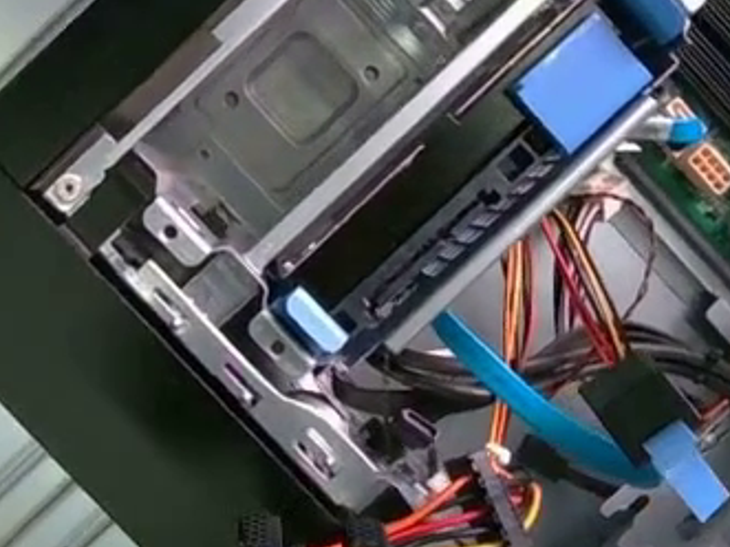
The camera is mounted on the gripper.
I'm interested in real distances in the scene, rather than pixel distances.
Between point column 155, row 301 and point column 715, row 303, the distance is 25.8cm.
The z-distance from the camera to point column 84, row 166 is 18.3cm.
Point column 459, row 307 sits 35.9cm from the camera.
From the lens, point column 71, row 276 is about 18.0cm away.
